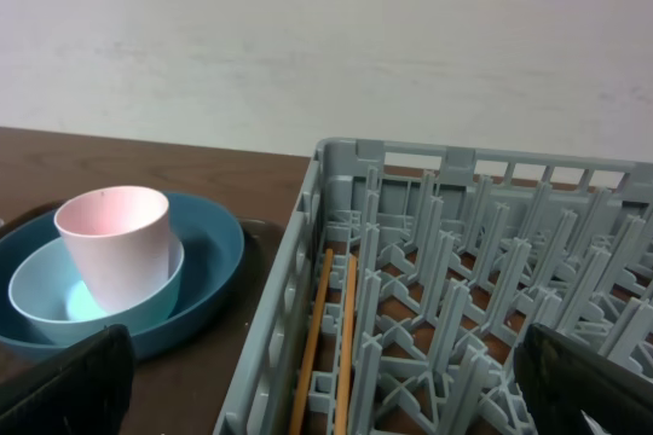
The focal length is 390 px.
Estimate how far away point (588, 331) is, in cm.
30.5
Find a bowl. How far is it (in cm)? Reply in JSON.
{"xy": [50, 296], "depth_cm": 30.4}
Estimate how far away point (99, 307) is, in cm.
30.5
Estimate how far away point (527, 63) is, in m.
0.509
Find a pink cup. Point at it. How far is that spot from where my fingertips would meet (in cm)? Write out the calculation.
Where the fingertips would meet: at (318, 360), depth ≈ 9.5 cm
Pink cup: at (111, 222), depth ≈ 31.4 cm
Ahead = object depth - fingertip depth = 31.4 - 9.5 = 21.9 cm
Right of the fingertips ≈ -16.6 cm
Down from the fingertips ≈ -2.9 cm
Total distance = √(ahead² + right² + down²) = √(21.9² + (-16.6)² + (-2.9)²) = 27.6 cm
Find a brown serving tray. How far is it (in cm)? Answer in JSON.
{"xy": [181, 378], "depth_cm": 27.0}
